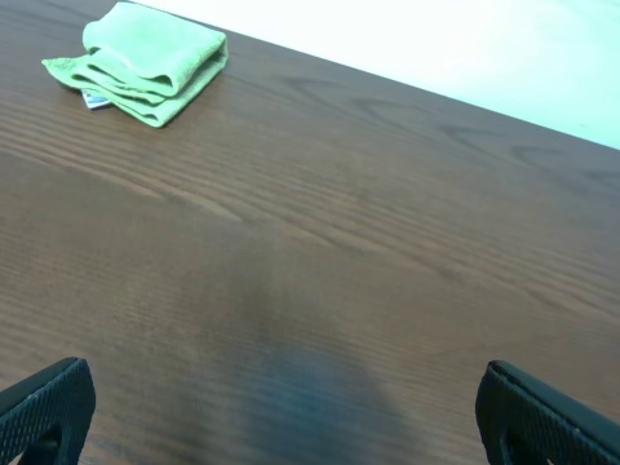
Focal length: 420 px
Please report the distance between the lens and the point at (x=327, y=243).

Roughly 325 millimeters from the viewpoint.

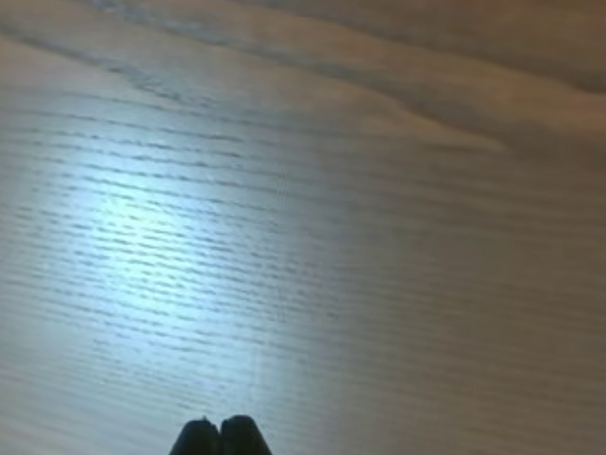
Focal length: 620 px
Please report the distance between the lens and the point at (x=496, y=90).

Roughly 188 millimeters from the viewpoint.

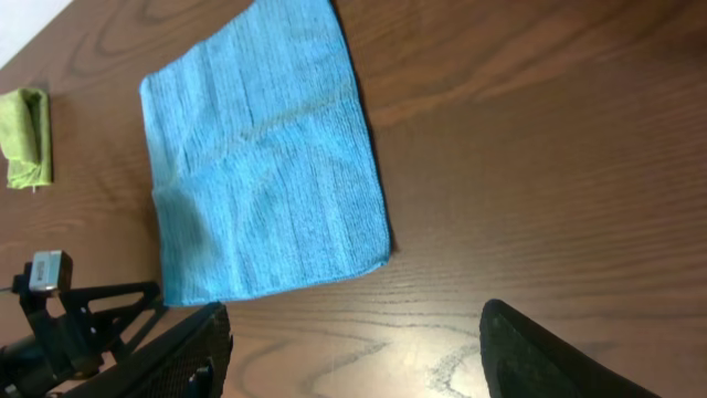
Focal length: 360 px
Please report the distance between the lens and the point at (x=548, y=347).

Roughly 67 millimeters from the viewpoint.

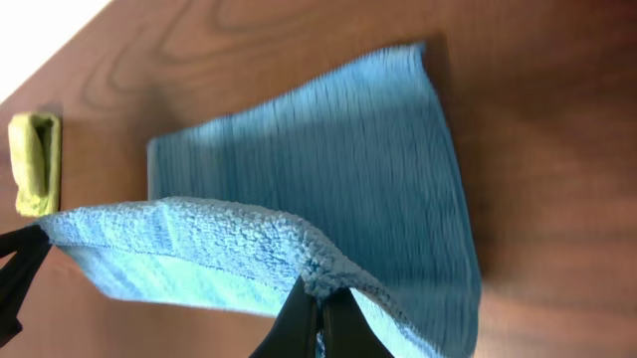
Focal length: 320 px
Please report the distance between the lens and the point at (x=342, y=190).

Roughly 204 millimeters from the viewpoint.

